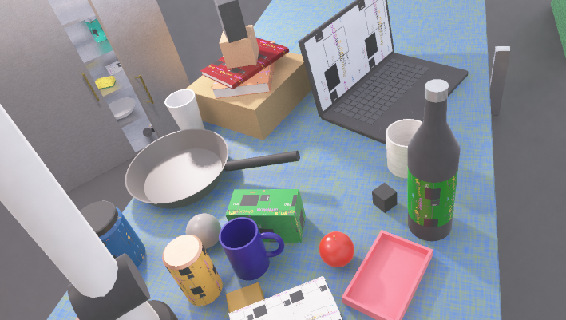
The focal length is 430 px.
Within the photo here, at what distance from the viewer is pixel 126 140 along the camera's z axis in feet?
7.870

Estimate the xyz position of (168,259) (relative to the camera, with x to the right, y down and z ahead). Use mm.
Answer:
(-180, 156, 678)

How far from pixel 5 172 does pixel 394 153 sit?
0.637 m

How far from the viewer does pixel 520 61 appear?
7.966 feet

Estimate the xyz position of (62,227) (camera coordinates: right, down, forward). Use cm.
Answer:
(-26.5, 8.1, 52.1)

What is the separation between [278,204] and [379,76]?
0.530m

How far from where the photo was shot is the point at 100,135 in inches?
90.48

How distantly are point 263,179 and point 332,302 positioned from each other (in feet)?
1.206

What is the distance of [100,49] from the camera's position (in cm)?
216.3

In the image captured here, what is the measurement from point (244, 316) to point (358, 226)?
10.84 inches

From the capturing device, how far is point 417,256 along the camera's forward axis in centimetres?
73.0

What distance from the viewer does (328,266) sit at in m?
0.754

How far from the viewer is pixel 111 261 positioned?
0.591 meters

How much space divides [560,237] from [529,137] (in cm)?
56.7

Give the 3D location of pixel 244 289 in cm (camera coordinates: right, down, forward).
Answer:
(-6.4, 21.5, 71.9)

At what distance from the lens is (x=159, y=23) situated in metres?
2.139

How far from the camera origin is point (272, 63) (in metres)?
1.079
